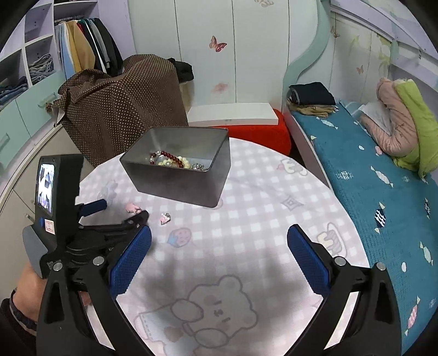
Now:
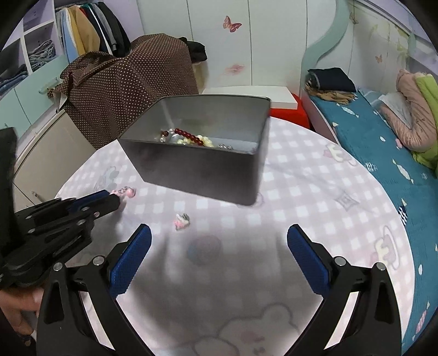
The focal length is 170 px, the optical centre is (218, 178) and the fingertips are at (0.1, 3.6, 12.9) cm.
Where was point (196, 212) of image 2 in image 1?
[175, 212]
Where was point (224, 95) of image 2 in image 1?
[196, 127]
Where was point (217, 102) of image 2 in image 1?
[191, 131]
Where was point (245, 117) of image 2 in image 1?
[212, 142]
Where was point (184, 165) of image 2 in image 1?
[166, 179]
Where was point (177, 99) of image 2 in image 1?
[162, 129]
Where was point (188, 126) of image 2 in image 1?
[171, 149]
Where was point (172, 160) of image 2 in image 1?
[158, 176]
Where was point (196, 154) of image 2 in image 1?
[173, 171]
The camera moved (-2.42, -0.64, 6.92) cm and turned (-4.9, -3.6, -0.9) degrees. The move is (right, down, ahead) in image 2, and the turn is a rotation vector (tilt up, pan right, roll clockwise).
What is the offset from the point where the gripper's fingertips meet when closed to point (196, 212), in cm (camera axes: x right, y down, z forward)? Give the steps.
Same point in image 1: (175, 212)
Lens distortion: too large to triangulate
Depth by eye ~ 16.3 cm
Right of the camera = (x - centre x) * depth / focal length = (196 - 218) * 16.3 / 170 = -2.1 cm
Down from the camera = (y - centre y) * depth / focal length = (212 - 178) * 16.3 / 170 = 3.3 cm
Offset = (right, down, depth) - fingertips = (-2.1, 3.3, 16.3) - (0.1, 3.6, 12.9) = (-2.2, -0.3, 3.4) cm
Would closing now pinch that exact spot? no
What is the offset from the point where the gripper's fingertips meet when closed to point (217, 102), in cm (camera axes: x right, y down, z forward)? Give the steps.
Same point in image 1: (191, 131)
Lens distortion: too large to triangulate
Depth by eye ~ 18.3 cm
Right of the camera ~ -0.2 cm
Down from the camera ~ -8.9 cm
Offset = (right, down, depth) - fingertips = (-0.2, -8.9, 18.3) - (0.1, 3.6, 12.9) = (-0.3, -12.5, 5.4) cm
Would closing now pinch that exact spot? no
